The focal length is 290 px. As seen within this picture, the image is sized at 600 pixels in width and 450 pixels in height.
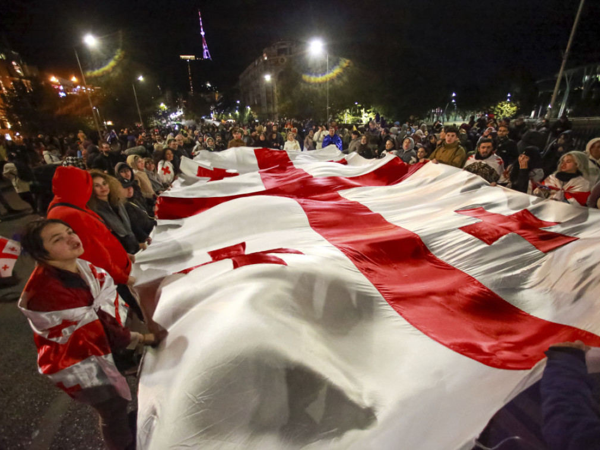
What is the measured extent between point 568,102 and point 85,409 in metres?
39.2

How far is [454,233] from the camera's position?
2775 mm

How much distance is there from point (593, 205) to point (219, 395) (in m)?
4.10

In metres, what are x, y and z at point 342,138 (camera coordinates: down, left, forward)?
(-3.46, -1.67, 11.70)

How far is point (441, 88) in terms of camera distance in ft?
75.6

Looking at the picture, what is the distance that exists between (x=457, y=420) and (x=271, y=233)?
211 cm

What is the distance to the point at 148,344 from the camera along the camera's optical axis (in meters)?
1.81

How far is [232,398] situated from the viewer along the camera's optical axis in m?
1.39

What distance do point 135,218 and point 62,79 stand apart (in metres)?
14.2

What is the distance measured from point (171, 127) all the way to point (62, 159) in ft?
83.3

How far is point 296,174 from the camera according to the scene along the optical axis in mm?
4933

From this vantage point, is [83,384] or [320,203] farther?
[320,203]

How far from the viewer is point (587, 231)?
7.97 ft

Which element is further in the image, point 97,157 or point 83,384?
point 97,157

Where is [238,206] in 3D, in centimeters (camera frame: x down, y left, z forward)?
(-22, 73, 347)

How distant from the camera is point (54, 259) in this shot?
1522mm

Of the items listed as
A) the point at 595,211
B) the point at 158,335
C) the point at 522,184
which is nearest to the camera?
the point at 158,335

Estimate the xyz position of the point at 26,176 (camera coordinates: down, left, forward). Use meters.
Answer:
(-1.07, 6.04, 6.49)

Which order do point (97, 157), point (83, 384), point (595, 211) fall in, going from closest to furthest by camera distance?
point (83, 384) < point (595, 211) < point (97, 157)

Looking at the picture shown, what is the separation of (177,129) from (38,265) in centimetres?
2751

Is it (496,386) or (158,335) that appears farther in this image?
(158,335)

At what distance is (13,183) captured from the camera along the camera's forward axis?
21.5 feet

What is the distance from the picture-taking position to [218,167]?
18.4 ft
